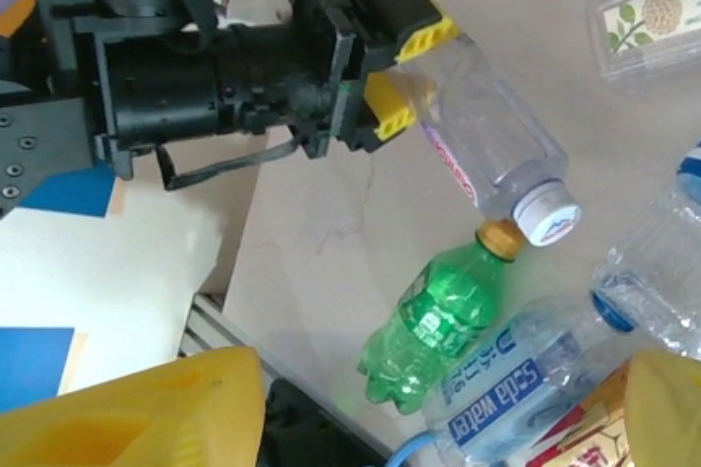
### the white round cap at column 545, row 215, width
Tell me briefly.
Best guess: 32 mm.

### So how far away from us is the green bottle at column 456, row 298 in this picture? Tell me briefly.
Estimated at 415 mm.

